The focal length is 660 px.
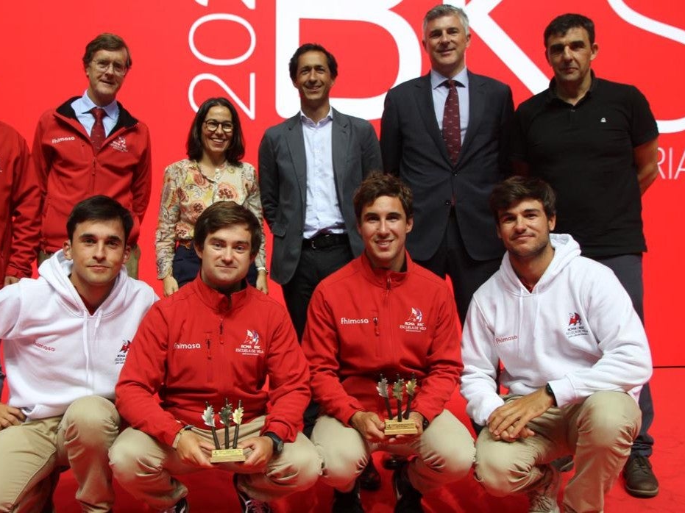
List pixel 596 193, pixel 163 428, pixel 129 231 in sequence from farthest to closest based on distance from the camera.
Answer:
1. pixel 596 193
2. pixel 129 231
3. pixel 163 428

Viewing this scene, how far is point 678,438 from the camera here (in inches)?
134

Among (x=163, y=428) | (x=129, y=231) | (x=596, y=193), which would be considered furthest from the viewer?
(x=596, y=193)

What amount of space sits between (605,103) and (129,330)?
220cm

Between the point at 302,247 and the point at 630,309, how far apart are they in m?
1.37

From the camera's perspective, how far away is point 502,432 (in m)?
2.30

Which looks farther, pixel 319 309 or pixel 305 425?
pixel 305 425

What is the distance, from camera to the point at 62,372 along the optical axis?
7.60ft

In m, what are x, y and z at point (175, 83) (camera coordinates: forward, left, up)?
(4.39, 1.12, 1.16)

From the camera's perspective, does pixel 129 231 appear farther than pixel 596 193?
No

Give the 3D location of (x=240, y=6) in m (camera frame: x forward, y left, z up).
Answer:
(4.42, 0.68, 1.68)

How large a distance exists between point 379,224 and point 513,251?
517mm

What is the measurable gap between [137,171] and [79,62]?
65.9 inches

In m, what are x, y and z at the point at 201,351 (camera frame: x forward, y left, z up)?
(2.29, 0.49, -0.33)

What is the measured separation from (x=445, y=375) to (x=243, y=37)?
2.92 meters

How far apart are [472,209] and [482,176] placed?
0.56 ft

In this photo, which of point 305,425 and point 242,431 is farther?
point 305,425

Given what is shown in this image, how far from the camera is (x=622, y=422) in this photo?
2207mm

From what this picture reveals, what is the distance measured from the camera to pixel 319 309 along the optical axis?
2.52m

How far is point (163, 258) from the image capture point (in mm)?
2920

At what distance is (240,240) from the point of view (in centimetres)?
234

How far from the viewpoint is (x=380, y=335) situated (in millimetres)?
2491

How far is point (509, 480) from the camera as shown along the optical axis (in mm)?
2248
